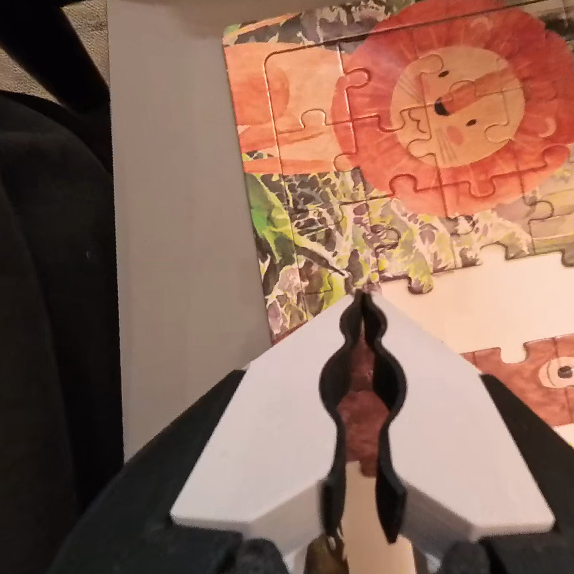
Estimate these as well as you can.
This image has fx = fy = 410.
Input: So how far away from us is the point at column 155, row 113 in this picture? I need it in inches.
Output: 7.7 inches
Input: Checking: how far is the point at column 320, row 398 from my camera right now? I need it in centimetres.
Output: 8.6 centimetres
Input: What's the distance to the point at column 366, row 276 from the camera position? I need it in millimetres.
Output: 164 millimetres
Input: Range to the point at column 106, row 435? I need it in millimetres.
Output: 180 millimetres
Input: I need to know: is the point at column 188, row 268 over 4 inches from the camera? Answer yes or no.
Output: Yes
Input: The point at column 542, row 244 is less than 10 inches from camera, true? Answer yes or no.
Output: Yes
